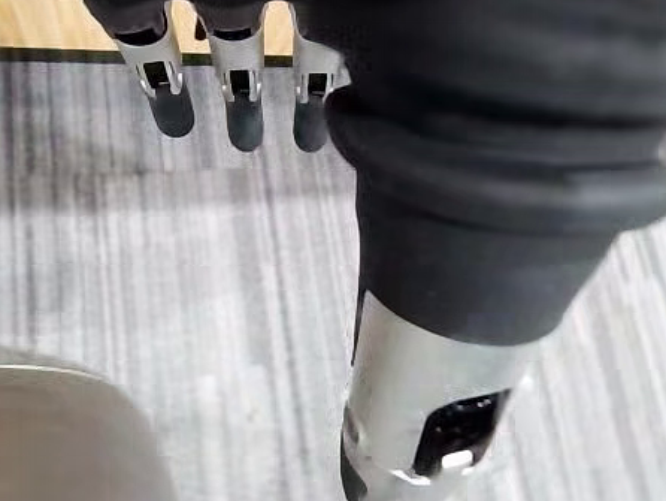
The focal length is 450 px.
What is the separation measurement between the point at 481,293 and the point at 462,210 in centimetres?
1.4

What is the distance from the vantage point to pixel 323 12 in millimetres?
65

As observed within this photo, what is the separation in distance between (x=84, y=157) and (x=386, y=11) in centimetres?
61.4

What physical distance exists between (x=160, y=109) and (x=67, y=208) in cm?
47.4

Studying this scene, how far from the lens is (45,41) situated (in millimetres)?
474

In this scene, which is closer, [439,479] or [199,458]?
[439,479]

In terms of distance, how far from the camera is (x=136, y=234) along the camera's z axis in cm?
56.8

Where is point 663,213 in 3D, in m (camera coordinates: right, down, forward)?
(0.044, -0.005, 0.066)

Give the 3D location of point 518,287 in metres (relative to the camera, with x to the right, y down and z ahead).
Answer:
(0.027, 0.005, 0.069)

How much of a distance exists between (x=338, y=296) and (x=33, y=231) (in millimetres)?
409

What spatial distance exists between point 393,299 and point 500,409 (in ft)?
0.091

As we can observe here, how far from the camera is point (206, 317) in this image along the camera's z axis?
1.903ft

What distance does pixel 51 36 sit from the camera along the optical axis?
18.56 inches

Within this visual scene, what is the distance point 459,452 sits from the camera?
3.30 inches

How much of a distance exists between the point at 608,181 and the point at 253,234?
585 mm

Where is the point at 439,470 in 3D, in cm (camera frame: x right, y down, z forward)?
(1.9, 4.1, 8.6)

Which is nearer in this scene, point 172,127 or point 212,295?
point 172,127

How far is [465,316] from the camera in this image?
71mm

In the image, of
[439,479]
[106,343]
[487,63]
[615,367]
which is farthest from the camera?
[615,367]

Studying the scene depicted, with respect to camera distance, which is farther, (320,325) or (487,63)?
(320,325)

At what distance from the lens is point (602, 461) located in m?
0.761

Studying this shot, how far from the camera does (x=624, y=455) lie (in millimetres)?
778

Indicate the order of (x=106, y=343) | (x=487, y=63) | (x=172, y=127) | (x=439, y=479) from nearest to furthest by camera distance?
(x=487, y=63) → (x=439, y=479) → (x=172, y=127) → (x=106, y=343)
